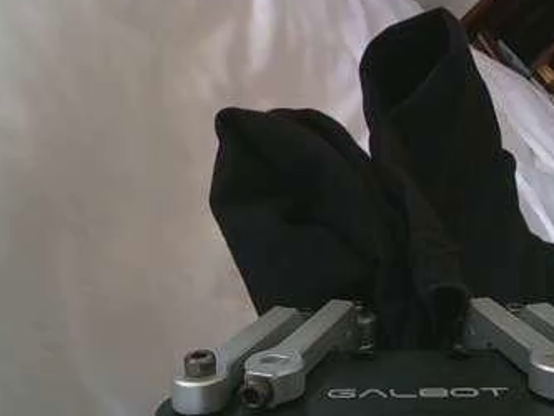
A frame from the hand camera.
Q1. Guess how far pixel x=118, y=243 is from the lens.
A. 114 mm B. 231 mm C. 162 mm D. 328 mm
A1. D.

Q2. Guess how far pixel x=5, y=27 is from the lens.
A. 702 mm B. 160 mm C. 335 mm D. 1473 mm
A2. C.

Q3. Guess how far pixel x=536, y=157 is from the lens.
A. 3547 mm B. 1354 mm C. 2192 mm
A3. B.

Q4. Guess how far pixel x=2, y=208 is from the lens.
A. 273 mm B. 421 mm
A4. A.

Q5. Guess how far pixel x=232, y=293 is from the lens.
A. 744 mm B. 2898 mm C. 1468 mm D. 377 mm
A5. D.

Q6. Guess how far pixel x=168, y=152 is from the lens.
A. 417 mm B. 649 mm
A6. A.

